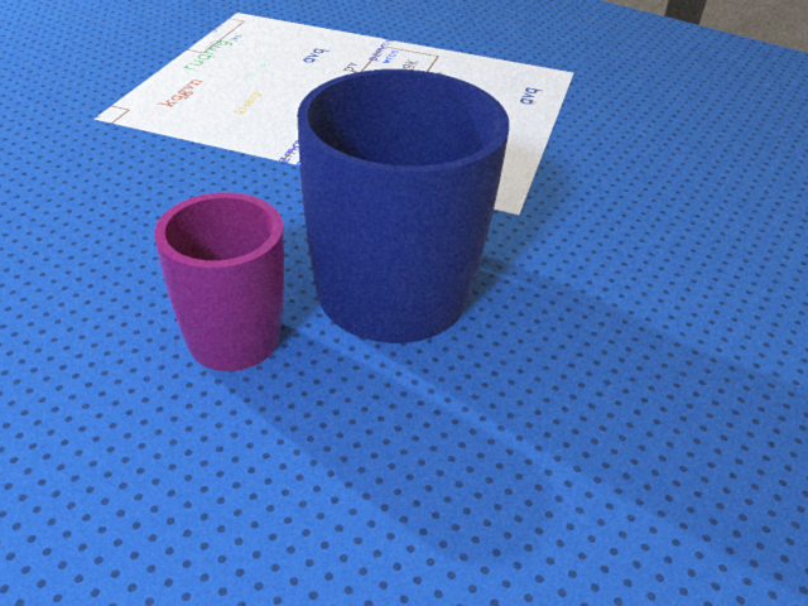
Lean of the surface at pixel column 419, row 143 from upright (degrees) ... 2
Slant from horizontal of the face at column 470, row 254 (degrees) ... 86
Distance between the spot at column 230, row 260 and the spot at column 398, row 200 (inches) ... 3
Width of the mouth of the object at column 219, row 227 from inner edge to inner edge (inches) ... 2
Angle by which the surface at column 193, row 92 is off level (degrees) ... 0
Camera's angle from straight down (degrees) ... 48
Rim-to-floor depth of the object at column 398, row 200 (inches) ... 4
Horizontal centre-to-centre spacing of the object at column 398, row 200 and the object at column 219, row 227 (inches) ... 3
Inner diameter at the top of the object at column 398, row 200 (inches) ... 3
